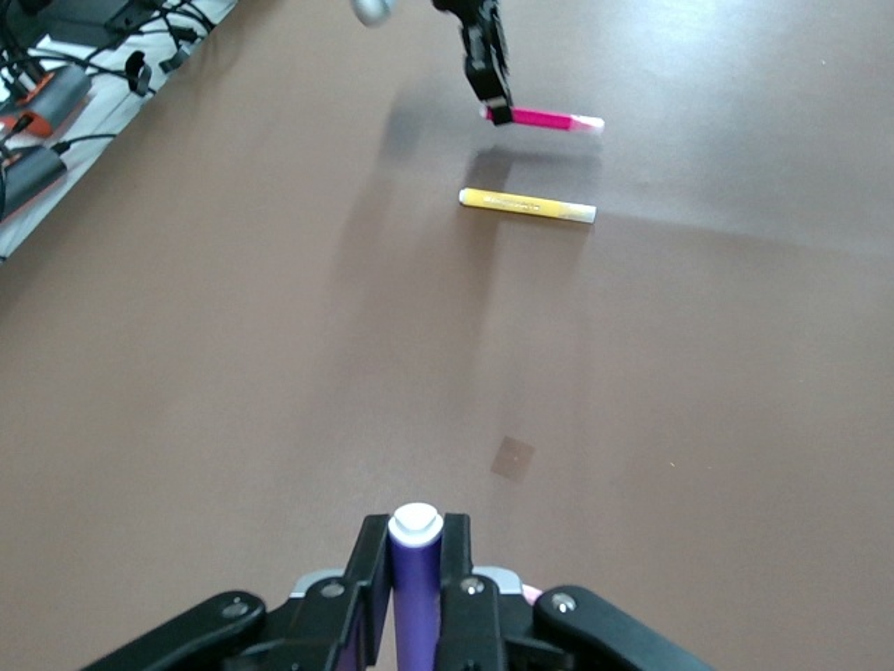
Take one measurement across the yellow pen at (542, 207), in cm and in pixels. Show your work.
True span ≈ 13.6 cm
Edge pixels: (459, 195), (595, 215)
Span in the image = √((595 − 459)² + (215 − 195)²) = 137 px
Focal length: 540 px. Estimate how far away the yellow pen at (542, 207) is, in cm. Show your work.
Depth = focal length × true span / span in the image = 540 × 13.6 / 137 = 53.6 cm
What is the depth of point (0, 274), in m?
0.463
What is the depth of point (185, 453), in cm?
38.0
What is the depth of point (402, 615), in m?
0.152
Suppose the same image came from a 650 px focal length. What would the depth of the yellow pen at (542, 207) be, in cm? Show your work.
Depth = focal length × true span / span in the image = 650 × 13.6 / 137 = 64.5 cm
